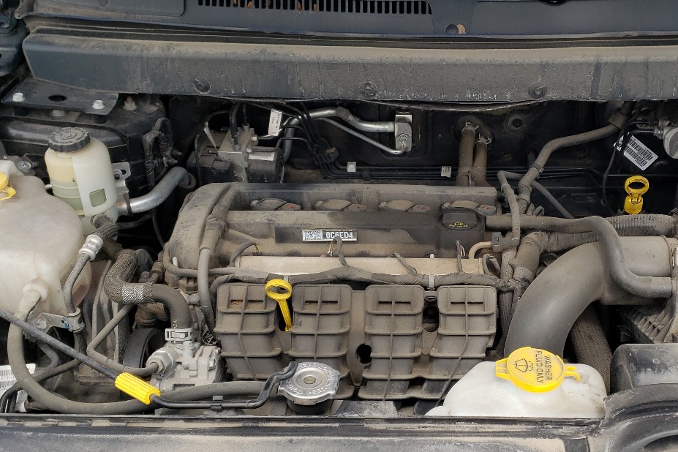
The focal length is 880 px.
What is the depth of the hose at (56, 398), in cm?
103.0
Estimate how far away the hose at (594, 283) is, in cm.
116.4
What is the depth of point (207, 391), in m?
0.98
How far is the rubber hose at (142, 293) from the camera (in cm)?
117.1
